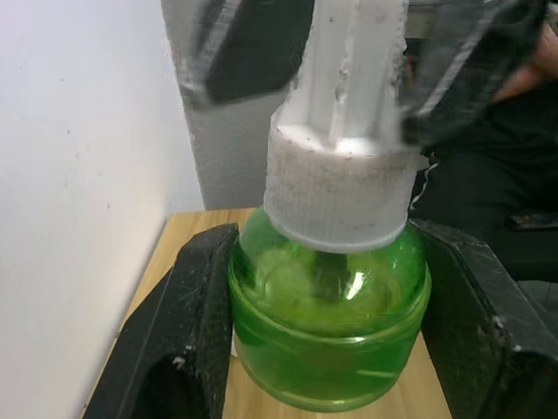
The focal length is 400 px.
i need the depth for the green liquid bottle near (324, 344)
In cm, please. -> approximately 6.7 centimetres
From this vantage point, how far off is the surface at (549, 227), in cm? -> approximately 85.3 centimetres
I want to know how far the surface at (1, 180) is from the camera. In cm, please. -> approximately 28.1 centimetres
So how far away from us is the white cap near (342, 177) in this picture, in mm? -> approximately 58 millimetres
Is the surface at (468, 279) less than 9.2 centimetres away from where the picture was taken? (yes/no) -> yes
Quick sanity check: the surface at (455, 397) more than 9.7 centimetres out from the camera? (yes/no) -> no
